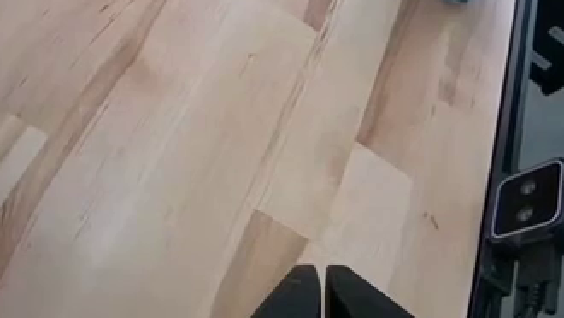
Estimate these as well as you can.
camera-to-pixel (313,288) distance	92 mm
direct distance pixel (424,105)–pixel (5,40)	238 mm
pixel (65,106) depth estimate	243 mm
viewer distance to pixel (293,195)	278 mm
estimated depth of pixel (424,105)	353 mm
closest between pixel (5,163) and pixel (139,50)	pixel (5,163)
